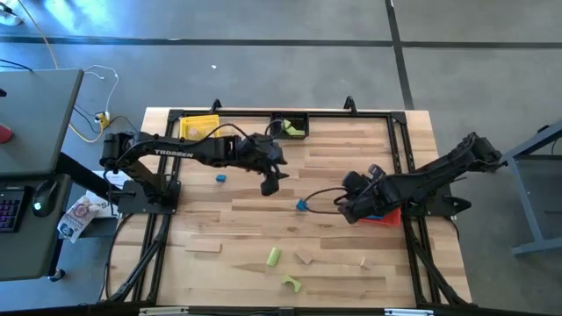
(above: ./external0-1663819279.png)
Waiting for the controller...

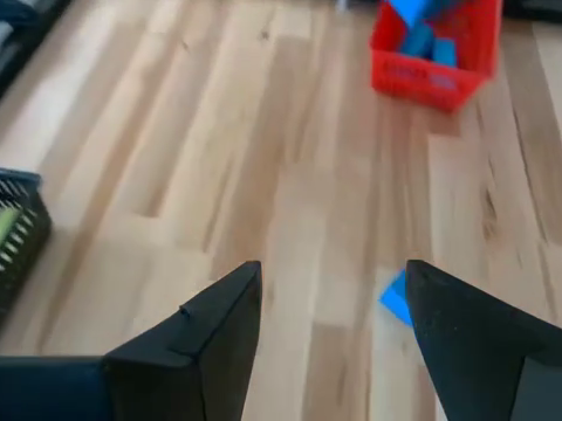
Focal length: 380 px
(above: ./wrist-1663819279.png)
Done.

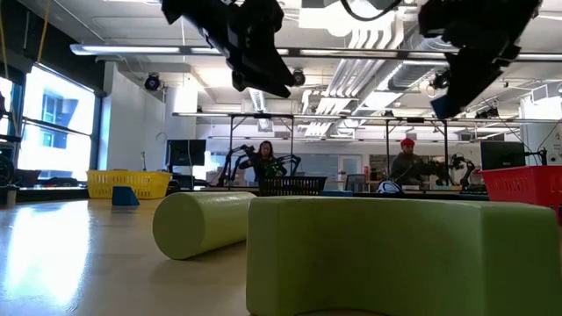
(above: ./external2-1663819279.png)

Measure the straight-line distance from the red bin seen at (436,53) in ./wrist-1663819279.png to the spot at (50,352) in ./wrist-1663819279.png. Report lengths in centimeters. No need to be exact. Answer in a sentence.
A straight line from the red bin seen at (436,53) in ./wrist-1663819279.png to the spot at (50,352) in ./wrist-1663819279.png would be 43 cm long.
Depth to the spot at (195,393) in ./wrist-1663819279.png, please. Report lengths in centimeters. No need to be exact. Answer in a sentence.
Measured from the camera, the spot at (195,393) in ./wrist-1663819279.png is 6 cm away.
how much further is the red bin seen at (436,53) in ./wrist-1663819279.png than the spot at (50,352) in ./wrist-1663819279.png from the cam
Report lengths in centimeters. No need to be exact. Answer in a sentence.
The red bin seen at (436,53) in ./wrist-1663819279.png is more remote from the camera than the spot at (50,352) in ./wrist-1663819279.png by 12 cm.
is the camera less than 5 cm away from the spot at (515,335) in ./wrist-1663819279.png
No
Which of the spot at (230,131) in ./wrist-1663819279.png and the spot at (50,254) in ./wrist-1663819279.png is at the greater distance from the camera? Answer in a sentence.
Between the spot at (230,131) in ./wrist-1663819279.png and the spot at (50,254) in ./wrist-1663819279.png, the more distant from the lens is the spot at (230,131) in ./wrist-1663819279.png.
